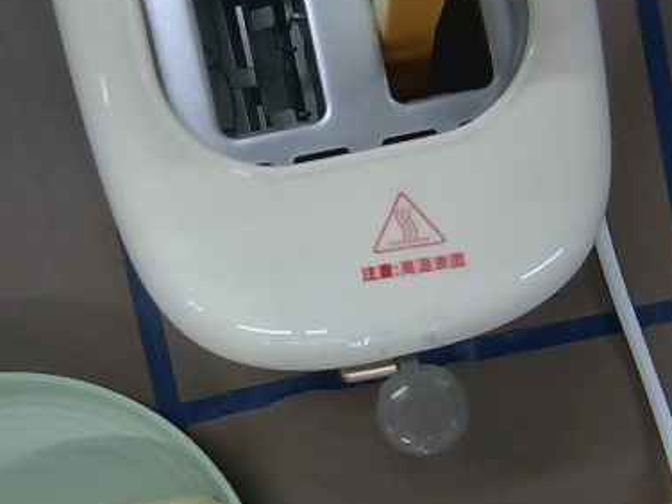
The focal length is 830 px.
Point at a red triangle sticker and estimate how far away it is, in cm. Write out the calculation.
Position in the image: (406, 229)
Endpoints: (389, 251), (426, 214)
Apparent size = sqrt((426 - 389)**2 + (251 - 214)**2) = 52 px
True size ~ 1.3 cm
Depth = focal length * true size / apparent size = 830 * 1.3 / 52 = 20.8 cm
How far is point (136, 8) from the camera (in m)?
0.193
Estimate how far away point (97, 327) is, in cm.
34.9
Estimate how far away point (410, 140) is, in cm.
20.3
